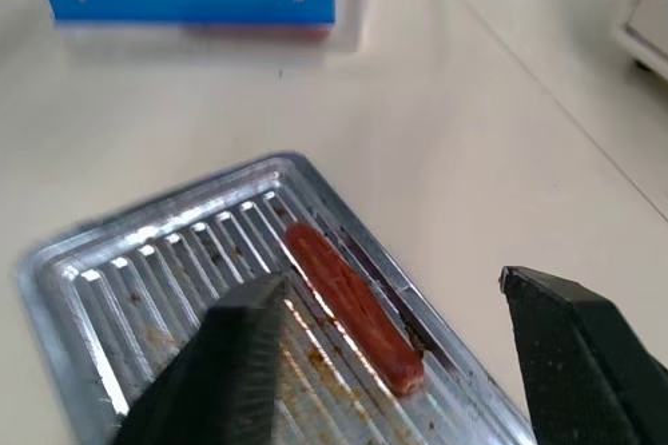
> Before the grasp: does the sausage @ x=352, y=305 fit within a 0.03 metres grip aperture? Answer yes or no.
Yes.
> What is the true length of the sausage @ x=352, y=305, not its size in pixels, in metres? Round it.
0.09
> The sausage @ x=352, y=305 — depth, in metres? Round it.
0.22
